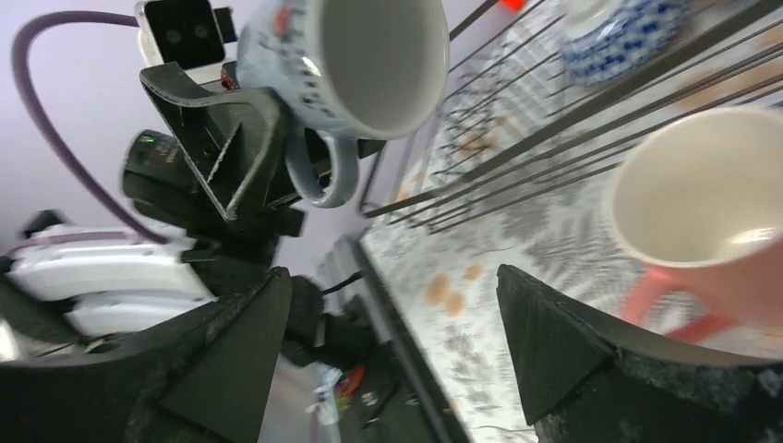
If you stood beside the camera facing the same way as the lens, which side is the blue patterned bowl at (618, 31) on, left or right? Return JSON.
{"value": "right"}
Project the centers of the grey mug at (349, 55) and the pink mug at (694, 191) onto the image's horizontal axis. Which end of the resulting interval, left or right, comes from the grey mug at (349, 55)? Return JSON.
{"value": "left"}
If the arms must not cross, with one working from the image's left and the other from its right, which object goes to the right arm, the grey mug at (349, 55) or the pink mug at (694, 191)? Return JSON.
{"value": "the pink mug"}
